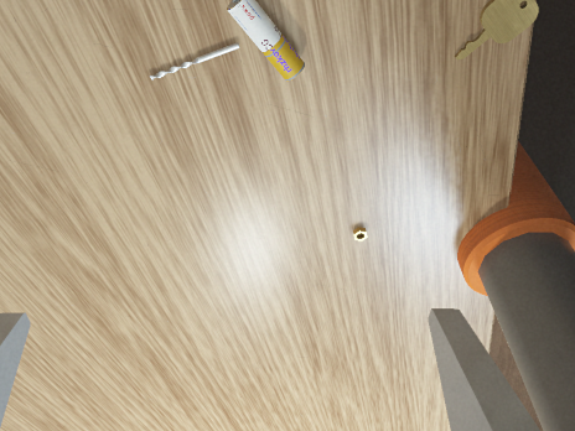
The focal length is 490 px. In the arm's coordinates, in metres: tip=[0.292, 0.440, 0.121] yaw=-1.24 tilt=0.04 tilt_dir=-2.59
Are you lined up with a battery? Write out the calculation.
Battery: at (267, 37)
Going straight down, the gripper lands at: (246, 29)
Error right in the picture ≈ 0.011 m
Error up in the picture ≈ 0.001 m
Picture right, in the arm's axes = (cos(yaw), sin(yaw)) = (cos(-1.24), sin(-1.24)) = (0.325, -0.946)
Picture up, in the arm's axes = (-sin(yaw), cos(yaw)) = (0.946, 0.325)
Move = error right * picture right + error up * picture up = 0.011 * (0.325, -0.946) + 0.001 * (0.946, 0.325) = (0.005, -0.010) m
Goal = tip + move = (0.292, 0.440) + (0.005, -0.010) = (0.297, 0.430) m
Length of the move = sqrt(0.005^2 + (-0.010)^2) = 0.011 m
Lined up (within 0.02 m)? 0.011 < 0.02, so yes
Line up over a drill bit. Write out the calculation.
Drill bit: at (198, 60)
Going straight down, the gripper lands at: (246, 29)
Error right in the picture ≈ -0.028 m
Error up in the picture ≈ -0.016 m
Picture right, in the arm's axes = (cos(yaw), sin(yaw)) = (cos(-1.24), sin(-1.24)) = (0.325, -0.946)
Picture up, in the arm's axes = (-sin(yaw), cos(yaw)) = (0.946, 0.325)
Move = error right * picture right + error up * picture up = -0.028 * (0.325, -0.946) + (-0.016) * (0.946, 0.325) = (-0.024, 0.021) m
Goal = tip + move = (0.292, 0.440) + (-0.024, 0.021) = (0.268, 0.461) m
Length of the move = sqrt((-0.024)^2 + 0.021^2) = 0.032 m
Lined up to begin with (within 0.02 m)? 0.032 >= 0.02, so no
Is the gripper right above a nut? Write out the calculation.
Nut: at (361, 235)
Going straight down, the gripper lands at: (246, 29)
Error right in the picture ≈ 0.084 m
Error up in the picture ≈ -0.156 m
Picture right, in the arm's axes = (cos(yaw), sin(yaw)) = (cos(-1.24), sin(-1.24)) = (0.325, -0.946)
Picture up, in the arm's axes = (-sin(yaw), cos(yaw)) = (0.946, 0.325)
Move = error right * picture right + error up * picture up = 0.084 * (0.325, -0.946) + (-0.156) * (0.946, 0.325) = (-0.120, -0.130) m
Goal = tip + move = (0.292, 0.440) + (-0.120, -0.130) = (0.172, 0.310) m
Length of the move = sqrt((-0.120)^2 + (-0.130)^2) = 0.177 m
Lined up (within 0.02 m)? 0.177 >= 0.02, so no
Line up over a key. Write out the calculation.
Key: at (502, 22)
Going straight down, the gripper lands at: (246, 29)
Error right in the picture ≈ 0.140 m
Error up in the picture ≈ 0.006 m
Picture right, in the arm's axes = (cos(yaw), sin(yaw)) = (cos(-1.24), sin(-1.24)) = (0.325, -0.946)
Picture up, in the arm's axes = (-sin(yaw), cos(yaw)) = (0.946, 0.325)
Move = error right * picture right + error up * picture up = 0.140 * (0.325, -0.946) + 0.006 * (0.946, 0.325) = (0.051, -0.130) m
Goal = tip + move = (0.292, 0.440) + (0.051, -0.130) = (0.343, 0.310) m
Length of the move = sqrt(0.051^2 + (-0.130)^2) = 0.140 m
Lined up to begin with (within 0.02 m)? 0.140 >= 0.02, so no
